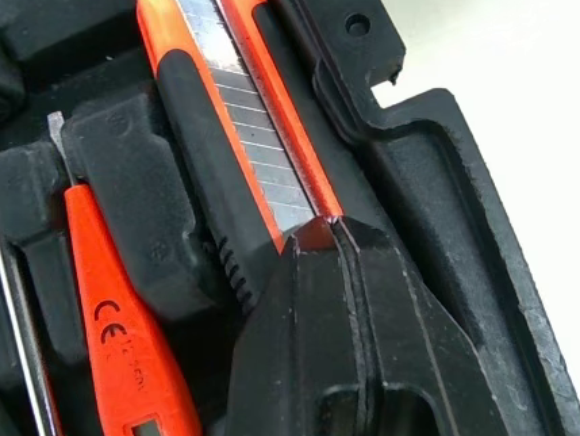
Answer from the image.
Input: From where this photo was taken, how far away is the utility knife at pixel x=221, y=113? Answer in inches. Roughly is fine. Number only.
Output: 4
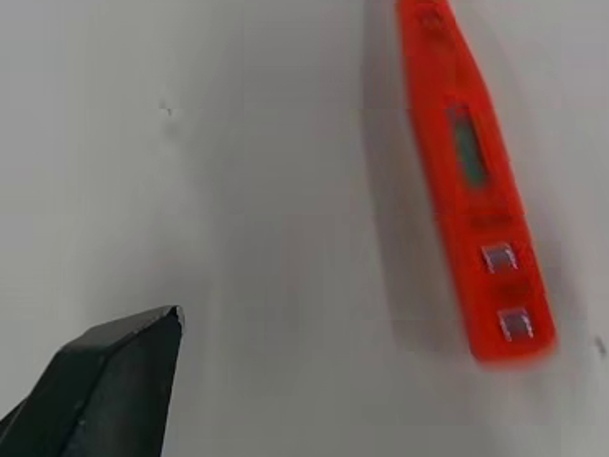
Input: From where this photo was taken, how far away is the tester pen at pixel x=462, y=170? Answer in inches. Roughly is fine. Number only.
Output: 5
